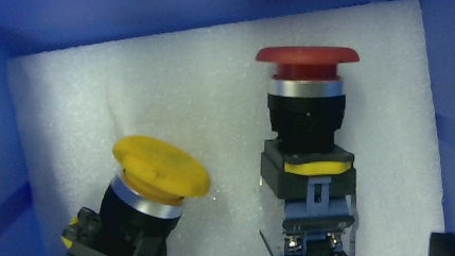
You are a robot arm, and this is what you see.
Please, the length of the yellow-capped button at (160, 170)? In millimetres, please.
36 millimetres
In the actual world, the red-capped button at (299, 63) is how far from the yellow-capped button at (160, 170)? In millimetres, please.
62 millimetres
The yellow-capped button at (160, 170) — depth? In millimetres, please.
173 millimetres
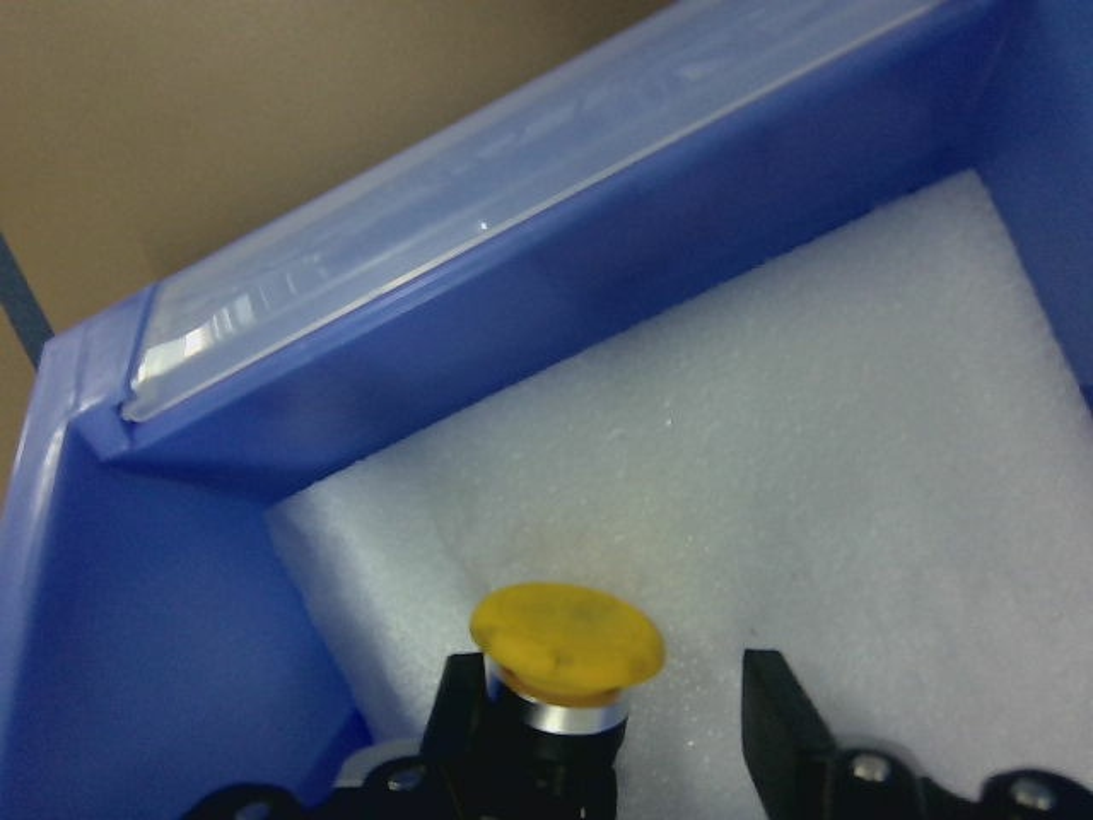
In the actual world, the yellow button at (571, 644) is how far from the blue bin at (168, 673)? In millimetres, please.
74 millimetres
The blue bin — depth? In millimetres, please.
143 millimetres
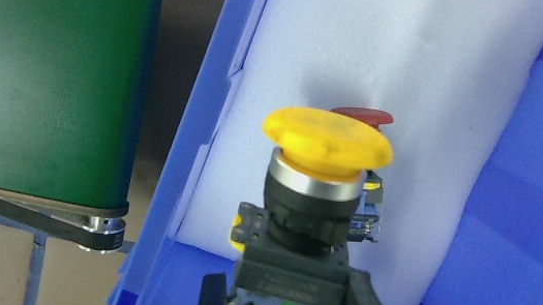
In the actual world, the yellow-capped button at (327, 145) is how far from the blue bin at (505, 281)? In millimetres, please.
166 millimetres
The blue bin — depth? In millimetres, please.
244 millimetres
